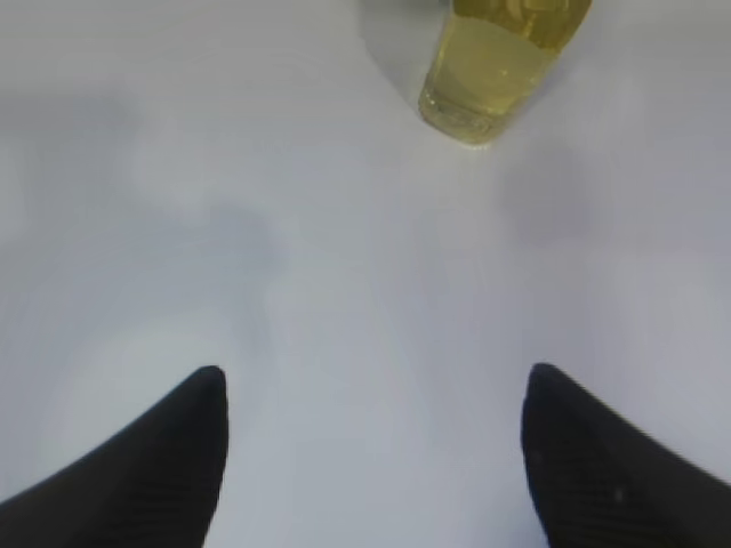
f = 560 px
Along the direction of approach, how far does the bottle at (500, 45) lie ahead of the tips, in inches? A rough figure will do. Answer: The bottle at (500, 45) is 8 in ahead.
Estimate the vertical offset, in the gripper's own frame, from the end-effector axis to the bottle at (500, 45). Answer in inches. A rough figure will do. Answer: Move 3 in up.
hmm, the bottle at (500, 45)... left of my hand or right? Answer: I'd say right.
